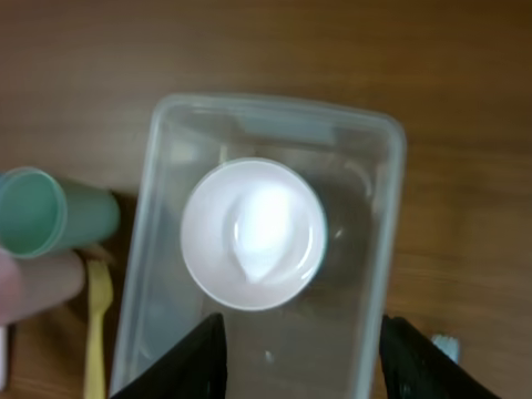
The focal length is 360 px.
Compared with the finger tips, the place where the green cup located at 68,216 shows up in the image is higher.
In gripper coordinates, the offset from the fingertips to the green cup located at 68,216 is 20.3 cm to the left, 6.5 cm down and 18.8 cm forward.
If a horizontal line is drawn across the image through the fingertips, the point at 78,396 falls below it.
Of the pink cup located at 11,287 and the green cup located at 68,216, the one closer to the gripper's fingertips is the green cup.
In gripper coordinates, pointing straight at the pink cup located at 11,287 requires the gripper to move down.
